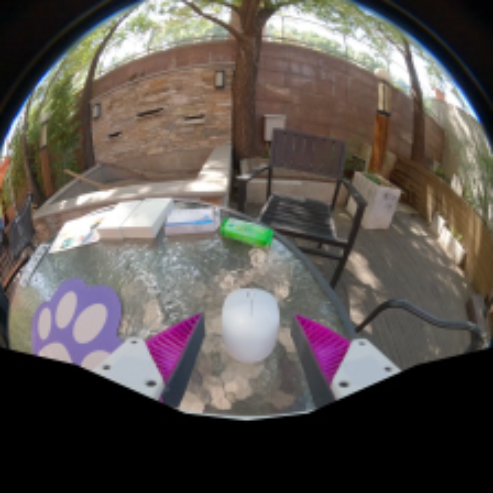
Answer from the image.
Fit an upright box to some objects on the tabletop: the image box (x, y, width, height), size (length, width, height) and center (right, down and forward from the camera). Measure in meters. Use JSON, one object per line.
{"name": "white computer mouse", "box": [222, 288, 58, 75], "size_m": [0.082, 0.061, 0.035], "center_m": [0.003, 0.087, 0.199]}

